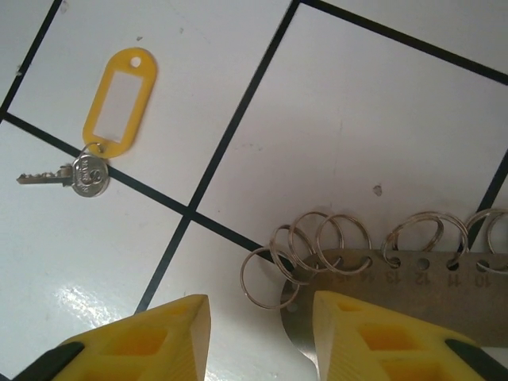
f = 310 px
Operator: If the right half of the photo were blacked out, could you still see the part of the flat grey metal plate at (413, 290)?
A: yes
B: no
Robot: B
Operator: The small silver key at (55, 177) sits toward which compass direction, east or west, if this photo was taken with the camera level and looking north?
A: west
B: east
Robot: A
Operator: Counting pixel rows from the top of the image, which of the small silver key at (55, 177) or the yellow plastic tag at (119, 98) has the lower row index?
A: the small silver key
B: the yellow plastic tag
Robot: B
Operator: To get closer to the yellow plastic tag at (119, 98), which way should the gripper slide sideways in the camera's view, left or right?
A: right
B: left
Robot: B
